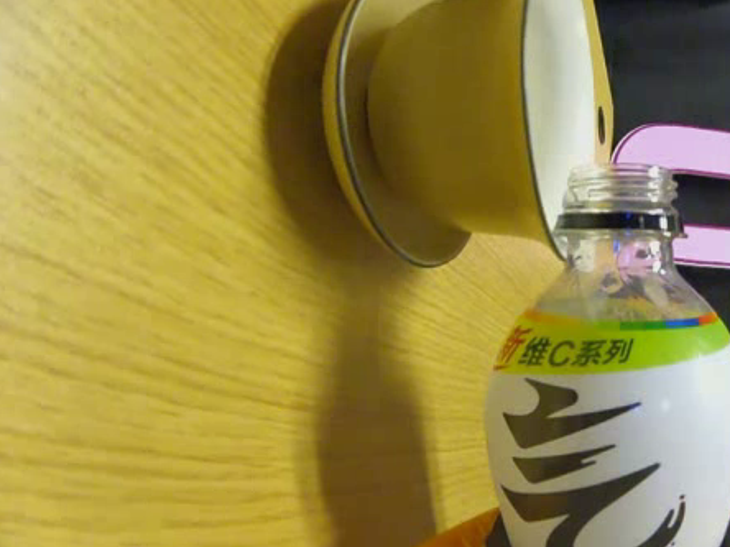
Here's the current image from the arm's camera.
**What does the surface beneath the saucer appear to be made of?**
Wood or a wood-grain laminate.

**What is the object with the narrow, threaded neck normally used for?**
It is normally used for holding and pouring a drink.

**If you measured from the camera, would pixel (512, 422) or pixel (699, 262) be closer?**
That would be pixel (512, 422).

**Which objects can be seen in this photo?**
A bottle, a cup, a saucer, a table and a pink object.

